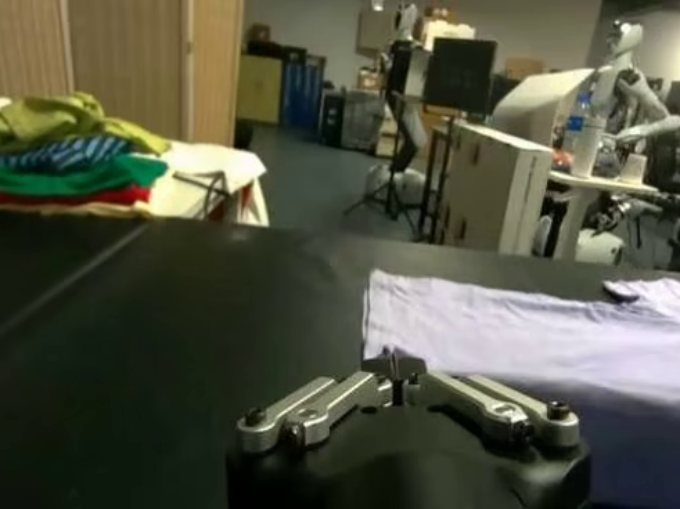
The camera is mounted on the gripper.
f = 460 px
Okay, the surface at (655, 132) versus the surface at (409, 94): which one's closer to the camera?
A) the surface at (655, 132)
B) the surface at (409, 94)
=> A
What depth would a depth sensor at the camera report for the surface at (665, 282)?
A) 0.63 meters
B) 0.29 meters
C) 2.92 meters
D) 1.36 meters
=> A
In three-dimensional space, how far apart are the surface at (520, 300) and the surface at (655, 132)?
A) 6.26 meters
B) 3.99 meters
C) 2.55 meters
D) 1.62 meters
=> C
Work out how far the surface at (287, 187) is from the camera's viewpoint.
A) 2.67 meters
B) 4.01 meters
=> B
